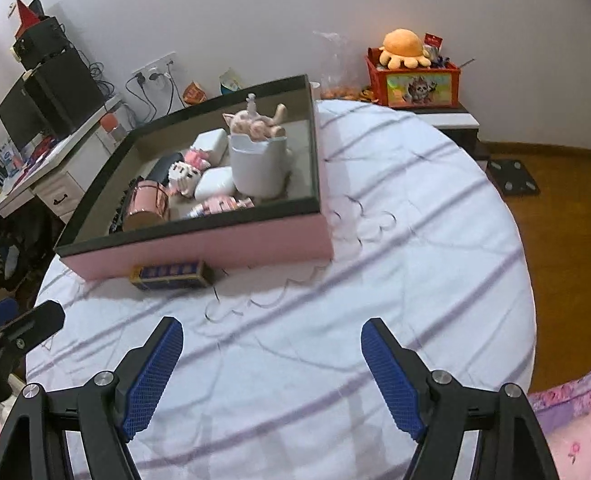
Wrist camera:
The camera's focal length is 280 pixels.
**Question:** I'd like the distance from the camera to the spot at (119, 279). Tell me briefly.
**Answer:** Along the camera's viewing axis, the spot at (119, 279) is 24.3 centimetres out.

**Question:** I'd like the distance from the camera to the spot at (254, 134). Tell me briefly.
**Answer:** Along the camera's viewing axis, the spot at (254, 134) is 26.8 centimetres out.

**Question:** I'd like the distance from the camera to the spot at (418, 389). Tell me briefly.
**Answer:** Along the camera's viewing axis, the spot at (418, 389) is 6.8 centimetres out.

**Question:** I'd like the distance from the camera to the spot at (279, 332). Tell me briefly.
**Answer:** Along the camera's viewing axis, the spot at (279, 332) is 17.6 centimetres out.

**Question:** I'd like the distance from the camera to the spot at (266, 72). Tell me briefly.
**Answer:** Along the camera's viewing axis, the spot at (266, 72) is 102.3 centimetres out.

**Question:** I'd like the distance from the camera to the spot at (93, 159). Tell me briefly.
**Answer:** Along the camera's viewing axis, the spot at (93, 159) is 91.4 centimetres out.

